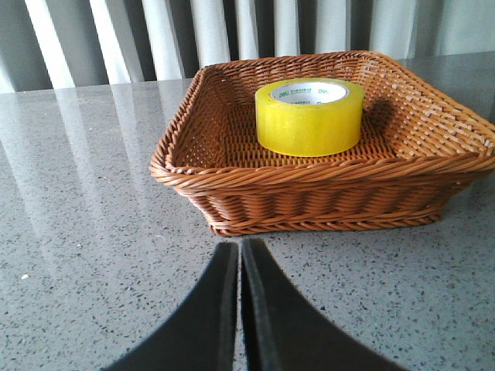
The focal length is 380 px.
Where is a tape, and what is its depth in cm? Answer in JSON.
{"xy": [309, 116], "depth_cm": 35.6}
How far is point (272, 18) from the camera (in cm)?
71.8
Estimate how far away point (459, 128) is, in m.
0.298
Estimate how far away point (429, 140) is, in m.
0.328
